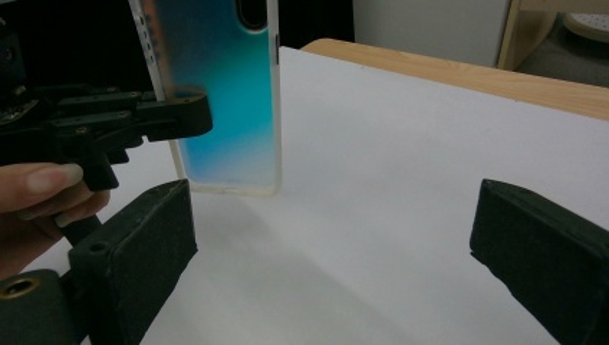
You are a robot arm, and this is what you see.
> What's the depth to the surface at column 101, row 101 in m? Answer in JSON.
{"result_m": 0.196}
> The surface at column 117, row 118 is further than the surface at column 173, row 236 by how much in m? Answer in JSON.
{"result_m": 0.093}
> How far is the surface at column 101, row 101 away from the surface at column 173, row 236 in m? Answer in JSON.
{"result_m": 0.161}
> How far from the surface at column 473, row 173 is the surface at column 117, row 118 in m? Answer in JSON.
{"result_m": 0.280}
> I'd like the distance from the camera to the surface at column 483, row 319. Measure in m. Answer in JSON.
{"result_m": 0.194}
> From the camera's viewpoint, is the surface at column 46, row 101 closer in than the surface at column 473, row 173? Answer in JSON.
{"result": true}
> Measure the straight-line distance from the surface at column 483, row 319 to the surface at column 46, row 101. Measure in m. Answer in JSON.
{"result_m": 0.302}
